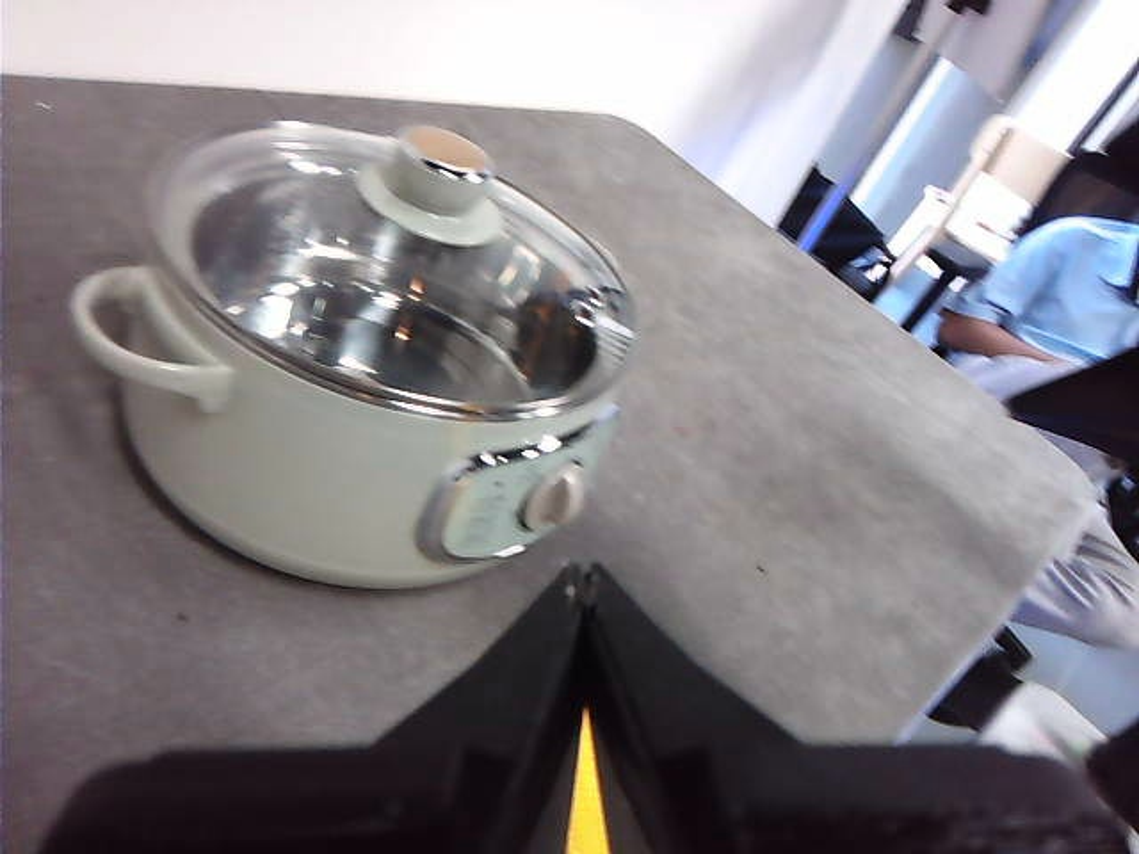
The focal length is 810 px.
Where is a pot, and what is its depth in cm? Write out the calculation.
Pixel: (269, 465)
Edge pixels: (150, 206), (579, 505)
Apparent size = √((579 - 150)² + (505 - 206)²) = 523 px
True size ≈ 23.0 cm
Distance = focal length × true size / apparent size = 810 × 23.0 / 523 = 35.6 cm
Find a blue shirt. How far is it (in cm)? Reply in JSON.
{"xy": [1050, 301], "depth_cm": 156.5}
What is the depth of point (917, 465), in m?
0.736
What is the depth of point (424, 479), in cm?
34.5
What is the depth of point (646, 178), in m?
1.024
